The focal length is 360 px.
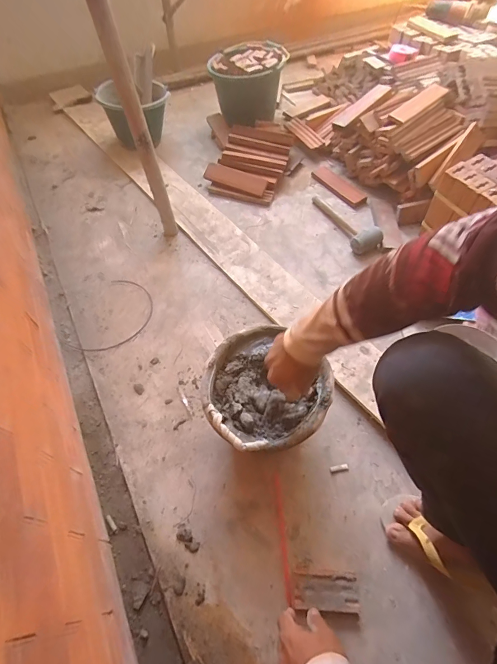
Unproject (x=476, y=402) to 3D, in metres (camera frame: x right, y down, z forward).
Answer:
(0.234, 0.072, 0.376)

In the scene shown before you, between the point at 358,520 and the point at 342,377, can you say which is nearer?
the point at 358,520

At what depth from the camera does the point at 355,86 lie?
1468 millimetres

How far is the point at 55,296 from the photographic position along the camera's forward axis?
103.6 centimetres

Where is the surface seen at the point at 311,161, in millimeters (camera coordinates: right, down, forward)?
(240, -649, 1383)

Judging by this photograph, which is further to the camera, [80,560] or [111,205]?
[111,205]

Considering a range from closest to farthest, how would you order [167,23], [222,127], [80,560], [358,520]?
[80,560] < [358,520] < [222,127] < [167,23]

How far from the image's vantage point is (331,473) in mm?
758

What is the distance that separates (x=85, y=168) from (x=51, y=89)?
0.639 m

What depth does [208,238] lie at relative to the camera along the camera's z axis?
1146mm

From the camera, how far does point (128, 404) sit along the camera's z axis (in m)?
0.849

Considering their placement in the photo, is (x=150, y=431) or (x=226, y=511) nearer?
(x=226, y=511)

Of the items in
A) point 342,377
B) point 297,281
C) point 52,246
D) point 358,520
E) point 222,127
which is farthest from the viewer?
point 222,127

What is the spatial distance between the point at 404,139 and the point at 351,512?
3.527ft

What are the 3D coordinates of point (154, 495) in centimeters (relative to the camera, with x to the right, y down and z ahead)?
(-19.0, 33.0, 73.4)

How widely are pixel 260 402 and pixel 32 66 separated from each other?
1.872 meters

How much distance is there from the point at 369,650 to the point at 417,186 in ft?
3.827

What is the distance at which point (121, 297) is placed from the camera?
1.021 metres

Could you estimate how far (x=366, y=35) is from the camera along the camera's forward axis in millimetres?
1925

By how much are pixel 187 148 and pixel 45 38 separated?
79.9 cm

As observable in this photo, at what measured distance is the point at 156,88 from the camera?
139.9 centimetres

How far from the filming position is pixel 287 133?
1.392m

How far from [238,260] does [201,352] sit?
326 mm
